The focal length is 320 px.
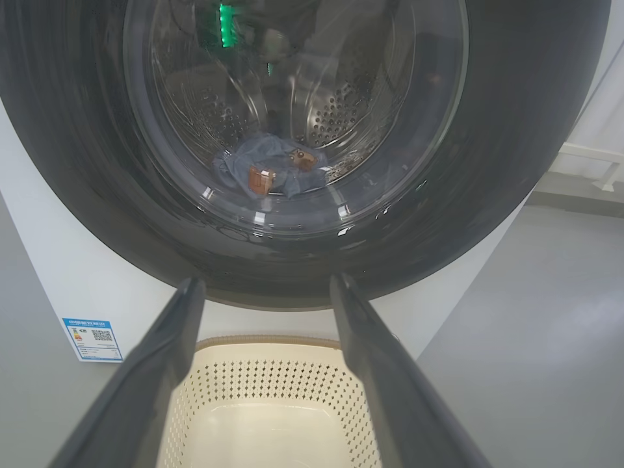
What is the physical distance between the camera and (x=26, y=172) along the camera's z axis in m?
0.26

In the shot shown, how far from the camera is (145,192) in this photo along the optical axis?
0.27 meters

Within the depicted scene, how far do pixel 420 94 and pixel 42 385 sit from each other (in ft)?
1.99

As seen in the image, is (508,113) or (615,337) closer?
(508,113)

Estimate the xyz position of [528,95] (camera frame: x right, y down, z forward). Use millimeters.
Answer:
(174, -112, 267)

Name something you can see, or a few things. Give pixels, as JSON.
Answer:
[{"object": "drum", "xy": [342, 110]}]

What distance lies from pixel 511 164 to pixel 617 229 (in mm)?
1309

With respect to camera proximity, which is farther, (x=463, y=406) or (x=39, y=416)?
(x=463, y=406)

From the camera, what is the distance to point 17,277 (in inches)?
21.02

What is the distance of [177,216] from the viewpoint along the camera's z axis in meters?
0.29

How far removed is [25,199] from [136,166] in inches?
5.09

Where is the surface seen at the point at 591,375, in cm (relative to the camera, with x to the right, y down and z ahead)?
(56.2, 28.6, 68.4)

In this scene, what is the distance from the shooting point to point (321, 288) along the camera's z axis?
0.36 metres

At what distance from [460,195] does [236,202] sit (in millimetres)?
227

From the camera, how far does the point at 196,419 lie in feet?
1.44

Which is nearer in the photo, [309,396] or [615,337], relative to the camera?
[309,396]

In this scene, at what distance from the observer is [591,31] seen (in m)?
0.24

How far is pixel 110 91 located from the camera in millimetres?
230
